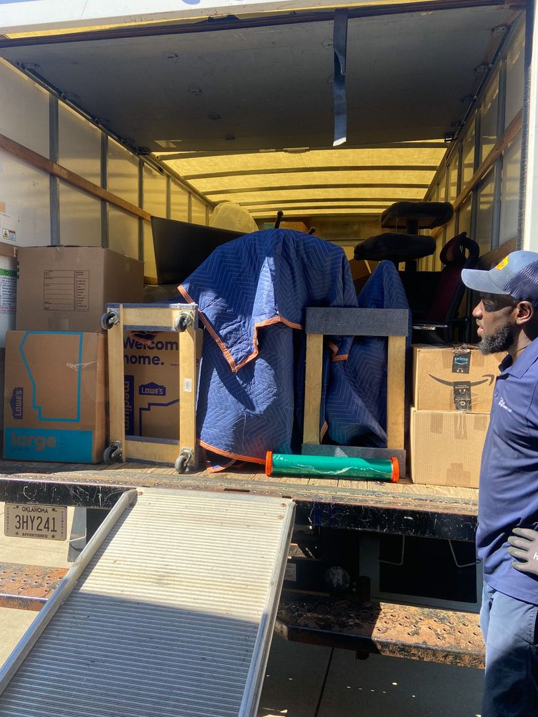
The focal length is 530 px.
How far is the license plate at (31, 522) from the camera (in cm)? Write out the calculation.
Opposite edges: (4, 520), (67, 524)
True size ≈ 25.6 cm
Size in the image = √((67 - 4)² + (524 - 520)²) = 63 px
Depth = focal length · true size / size in the image = 530 · 25.6 / 63 = 215.4 cm
